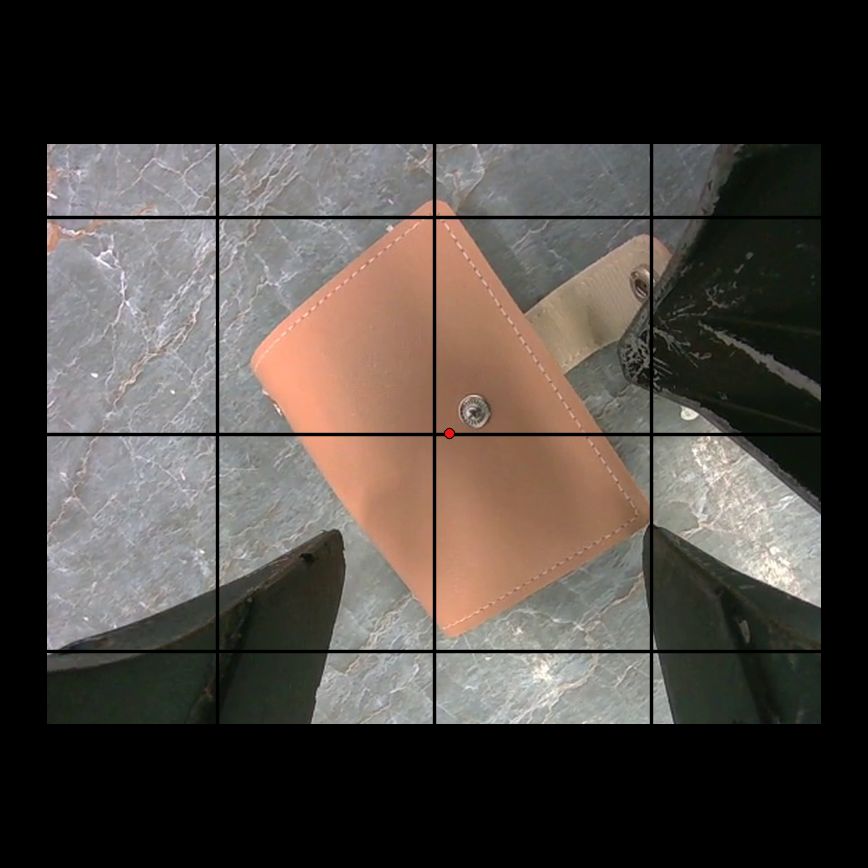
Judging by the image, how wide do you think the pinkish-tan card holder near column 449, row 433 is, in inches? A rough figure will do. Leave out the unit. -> 3
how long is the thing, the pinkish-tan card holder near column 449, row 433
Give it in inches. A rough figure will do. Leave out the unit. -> 4
